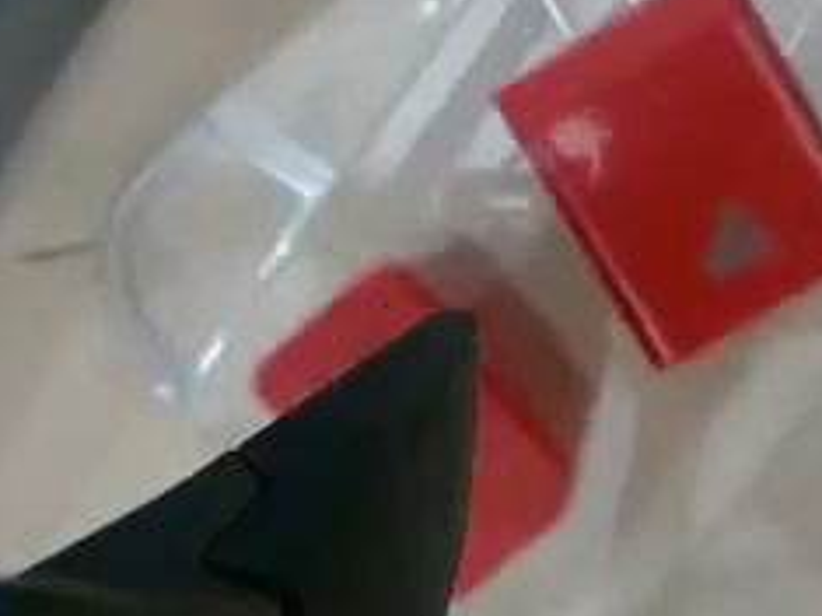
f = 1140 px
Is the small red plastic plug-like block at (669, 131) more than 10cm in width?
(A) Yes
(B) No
(B)
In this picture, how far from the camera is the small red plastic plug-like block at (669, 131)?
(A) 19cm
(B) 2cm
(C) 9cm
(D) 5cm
(A)
